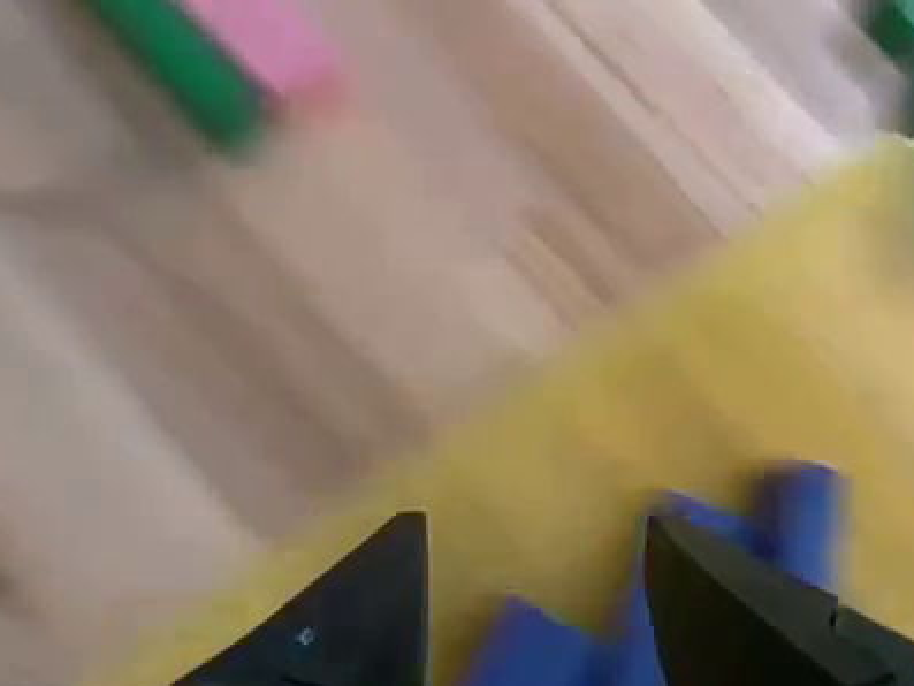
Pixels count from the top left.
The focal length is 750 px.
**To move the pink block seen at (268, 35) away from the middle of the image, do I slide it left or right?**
Left.

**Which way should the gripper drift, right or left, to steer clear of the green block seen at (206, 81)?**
Right.

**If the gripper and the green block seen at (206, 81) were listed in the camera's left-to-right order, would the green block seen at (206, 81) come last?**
No.

